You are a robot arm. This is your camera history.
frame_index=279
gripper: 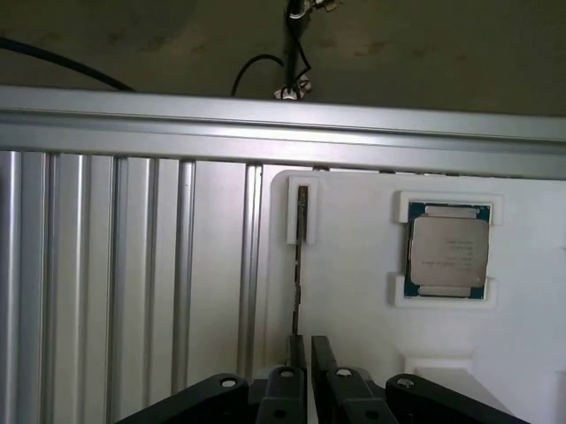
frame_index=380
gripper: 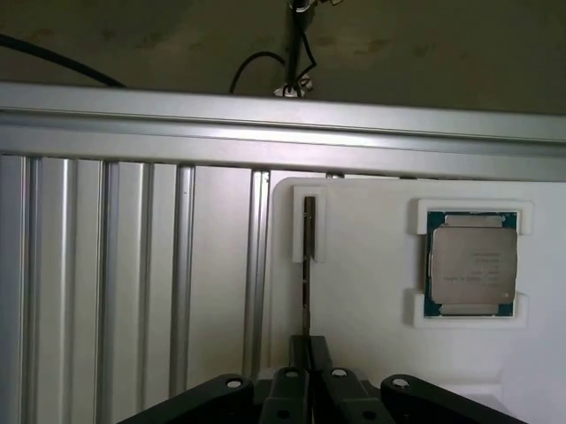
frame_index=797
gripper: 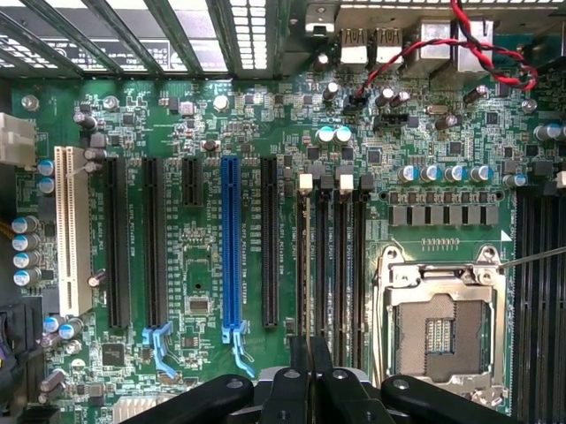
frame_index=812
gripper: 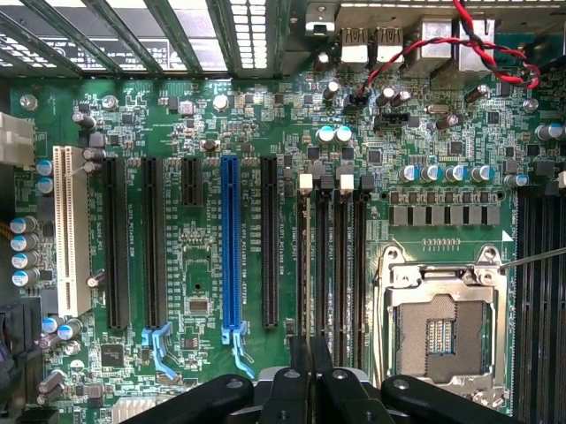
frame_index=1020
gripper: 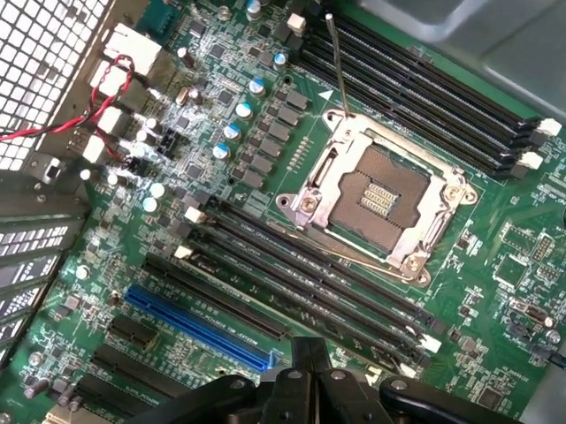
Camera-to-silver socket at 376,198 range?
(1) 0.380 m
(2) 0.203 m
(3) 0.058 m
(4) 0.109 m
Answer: 2
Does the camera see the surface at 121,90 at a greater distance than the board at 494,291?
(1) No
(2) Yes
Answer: 1
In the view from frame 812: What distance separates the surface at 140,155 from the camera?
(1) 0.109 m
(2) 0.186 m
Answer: 2
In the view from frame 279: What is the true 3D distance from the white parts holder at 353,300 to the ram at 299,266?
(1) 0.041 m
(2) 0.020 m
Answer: 1
